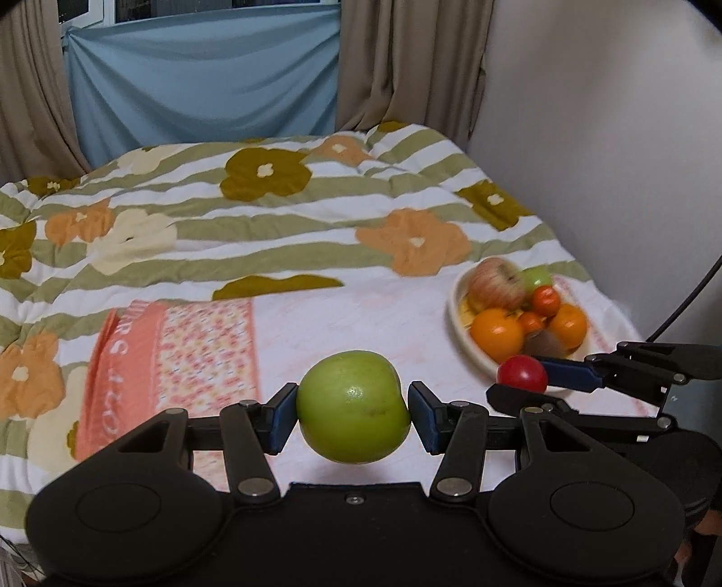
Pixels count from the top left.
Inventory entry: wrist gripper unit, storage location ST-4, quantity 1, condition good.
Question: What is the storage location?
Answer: The storage location is ST-4.

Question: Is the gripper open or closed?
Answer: The gripper is closed around a round green object.

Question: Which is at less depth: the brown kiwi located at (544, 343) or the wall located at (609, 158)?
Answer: brown kiwi

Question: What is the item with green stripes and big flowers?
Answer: Bedspread

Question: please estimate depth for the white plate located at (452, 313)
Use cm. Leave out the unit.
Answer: 35.4

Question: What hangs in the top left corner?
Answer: A brown curtain

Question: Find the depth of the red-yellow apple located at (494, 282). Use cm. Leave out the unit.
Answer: 35.1

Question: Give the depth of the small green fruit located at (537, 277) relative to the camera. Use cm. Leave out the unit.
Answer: 38.5

